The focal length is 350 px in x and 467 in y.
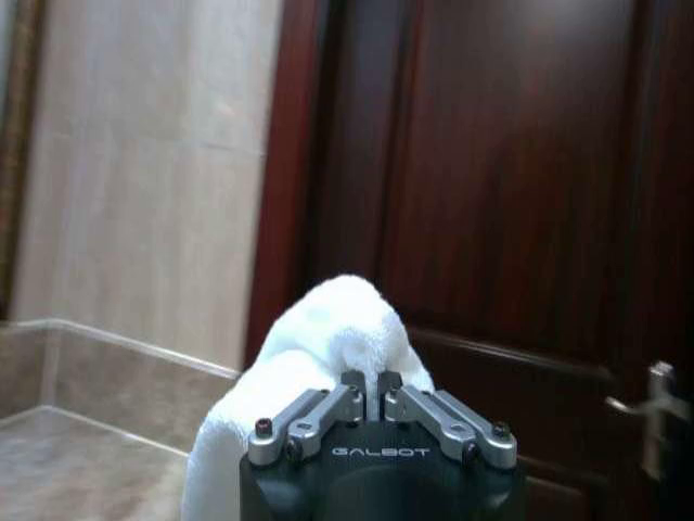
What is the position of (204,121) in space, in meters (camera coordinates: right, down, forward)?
(-0.280, -0.203, 0.662)

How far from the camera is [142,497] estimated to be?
0.51 meters

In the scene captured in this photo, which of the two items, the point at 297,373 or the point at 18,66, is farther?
the point at 18,66

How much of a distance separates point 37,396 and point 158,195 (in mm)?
340

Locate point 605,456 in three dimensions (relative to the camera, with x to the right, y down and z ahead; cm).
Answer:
(43.8, 24.8, 60.5)

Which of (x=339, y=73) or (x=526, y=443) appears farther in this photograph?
(x=339, y=73)

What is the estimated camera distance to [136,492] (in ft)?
1.68

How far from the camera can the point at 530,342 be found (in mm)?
639

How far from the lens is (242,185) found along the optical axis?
643 mm

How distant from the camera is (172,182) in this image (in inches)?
26.31

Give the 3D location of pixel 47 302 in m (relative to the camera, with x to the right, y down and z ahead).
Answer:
(-0.564, 0.052, 0.645)

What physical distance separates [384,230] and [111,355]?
21.64 inches

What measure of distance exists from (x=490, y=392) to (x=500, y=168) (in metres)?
0.31

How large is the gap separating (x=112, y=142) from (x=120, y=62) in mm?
122

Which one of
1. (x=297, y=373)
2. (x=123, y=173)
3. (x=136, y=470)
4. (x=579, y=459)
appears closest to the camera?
(x=297, y=373)

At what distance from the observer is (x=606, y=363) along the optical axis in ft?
2.01

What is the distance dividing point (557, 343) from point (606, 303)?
0.10 meters

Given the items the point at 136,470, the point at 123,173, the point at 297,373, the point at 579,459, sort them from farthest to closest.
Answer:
1. the point at 123,173
2. the point at 579,459
3. the point at 136,470
4. the point at 297,373

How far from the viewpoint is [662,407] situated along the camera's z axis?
0.57m

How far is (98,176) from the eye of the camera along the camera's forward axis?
0.70 m

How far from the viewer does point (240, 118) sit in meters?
0.65

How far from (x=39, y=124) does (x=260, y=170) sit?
41.4 centimetres
